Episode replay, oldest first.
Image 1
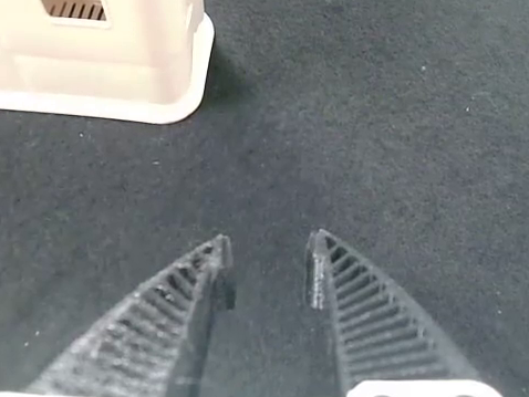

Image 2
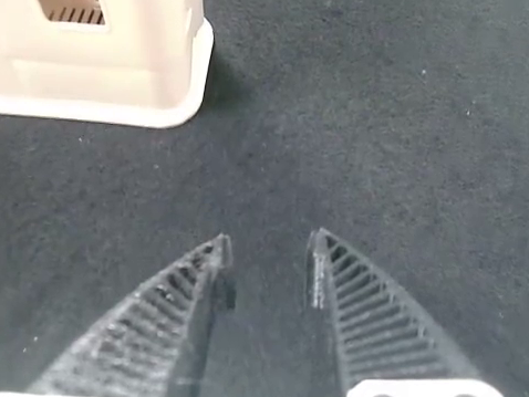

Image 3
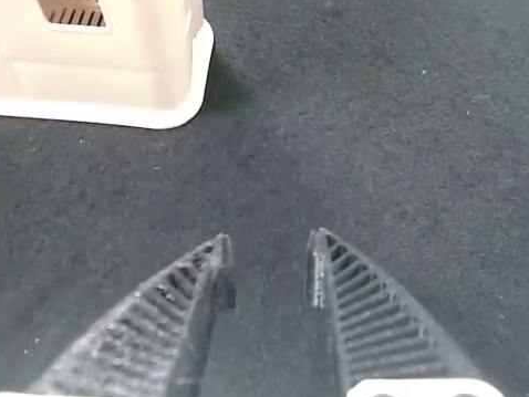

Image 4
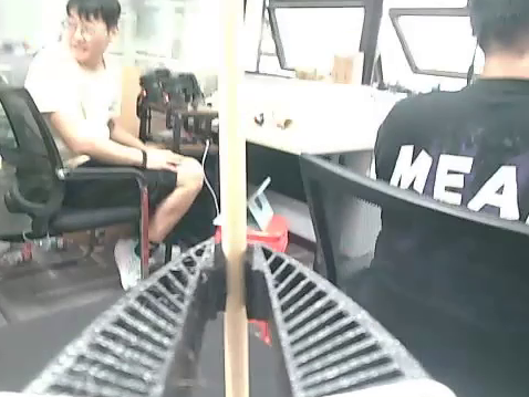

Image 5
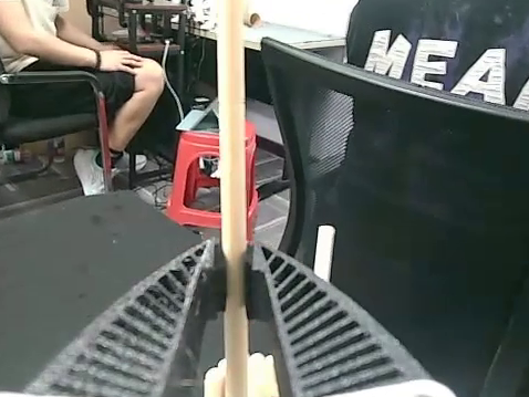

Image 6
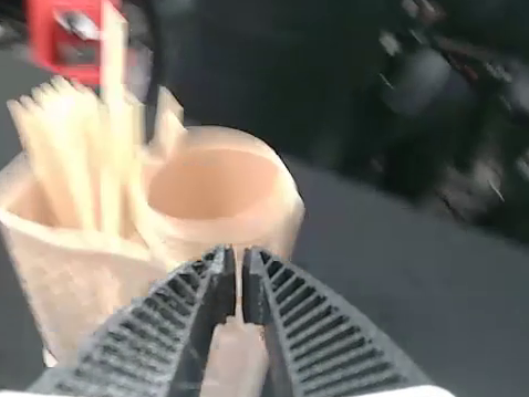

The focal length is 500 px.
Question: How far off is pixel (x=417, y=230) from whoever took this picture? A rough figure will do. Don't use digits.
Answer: forty-six centimetres

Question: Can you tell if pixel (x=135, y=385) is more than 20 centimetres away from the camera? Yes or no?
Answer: no

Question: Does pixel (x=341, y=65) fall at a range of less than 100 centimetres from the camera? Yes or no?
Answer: yes

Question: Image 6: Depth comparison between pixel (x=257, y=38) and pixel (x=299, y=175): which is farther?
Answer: pixel (x=257, y=38)

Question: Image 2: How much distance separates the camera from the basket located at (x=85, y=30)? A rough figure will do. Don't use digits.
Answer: nineteen centimetres

